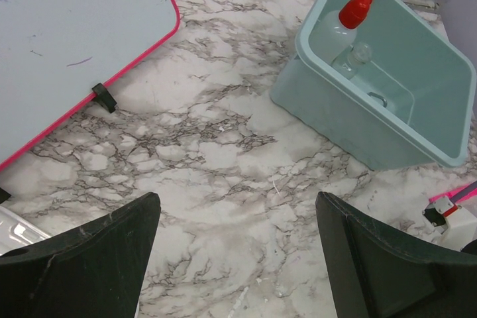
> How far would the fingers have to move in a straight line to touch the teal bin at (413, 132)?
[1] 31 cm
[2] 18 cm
1
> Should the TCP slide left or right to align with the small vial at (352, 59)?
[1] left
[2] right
2
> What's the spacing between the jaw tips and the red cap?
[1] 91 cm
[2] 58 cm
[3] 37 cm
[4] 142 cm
3
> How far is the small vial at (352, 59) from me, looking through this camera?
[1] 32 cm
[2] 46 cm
2
